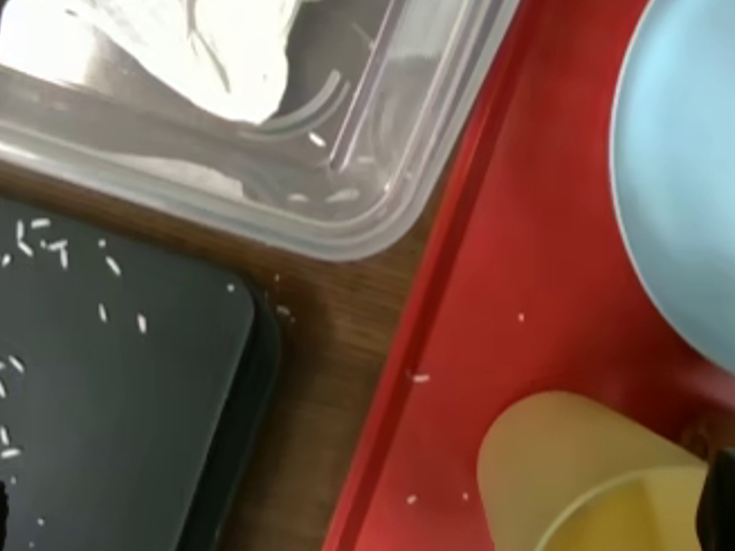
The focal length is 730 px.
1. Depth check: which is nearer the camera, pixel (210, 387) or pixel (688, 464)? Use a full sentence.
Checking pixel (210, 387) against pixel (688, 464), the one with less depth is pixel (688, 464).
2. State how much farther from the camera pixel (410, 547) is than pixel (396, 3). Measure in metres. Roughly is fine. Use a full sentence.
The extra depth of pixel (410, 547) over pixel (396, 3) is 0.04 metres.
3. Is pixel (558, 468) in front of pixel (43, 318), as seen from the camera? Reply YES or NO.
YES
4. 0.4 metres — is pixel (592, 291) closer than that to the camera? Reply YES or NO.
YES
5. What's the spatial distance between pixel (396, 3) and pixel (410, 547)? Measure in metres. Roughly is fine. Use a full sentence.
In the real scene, pixel (396, 3) and pixel (410, 547) are separated by 0.20 metres, point to point.
